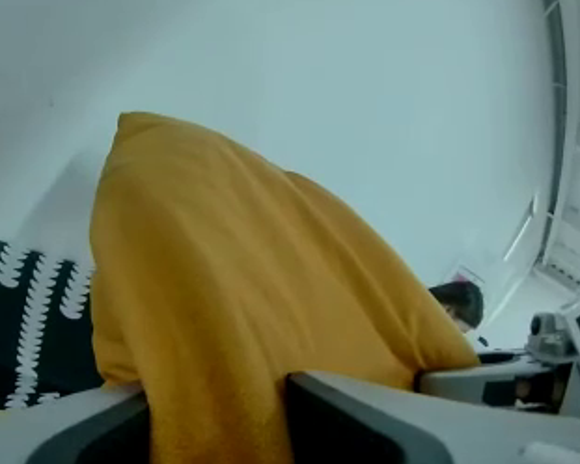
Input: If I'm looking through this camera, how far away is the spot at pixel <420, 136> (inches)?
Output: 35.8 inches, roughly.
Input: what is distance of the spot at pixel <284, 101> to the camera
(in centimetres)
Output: The depth is 58.0 centimetres.
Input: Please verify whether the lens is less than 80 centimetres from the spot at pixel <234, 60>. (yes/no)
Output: Yes
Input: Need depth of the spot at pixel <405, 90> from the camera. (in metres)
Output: Its depth is about 0.778 metres.
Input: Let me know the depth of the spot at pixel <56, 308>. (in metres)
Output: The spot at pixel <56, 308> sits about 0.406 metres away.
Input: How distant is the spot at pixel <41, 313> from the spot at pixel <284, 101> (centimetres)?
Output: ~65.4 centimetres
